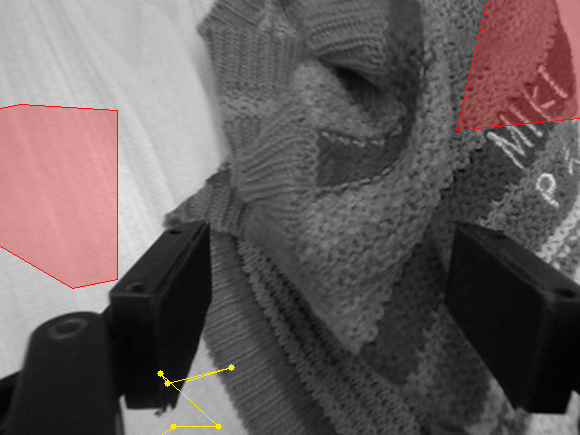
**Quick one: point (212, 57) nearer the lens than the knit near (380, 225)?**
nope

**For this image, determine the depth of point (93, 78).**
roughly 15.4 cm

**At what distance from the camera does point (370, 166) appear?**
roughly 9.1 cm

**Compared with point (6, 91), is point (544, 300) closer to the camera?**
yep

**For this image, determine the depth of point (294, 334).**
roughly 11.7 cm

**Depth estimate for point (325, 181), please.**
roughly 8.8 cm

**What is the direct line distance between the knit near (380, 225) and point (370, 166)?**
roughly 1.6 cm

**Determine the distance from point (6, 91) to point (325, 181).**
roughly 14.4 cm

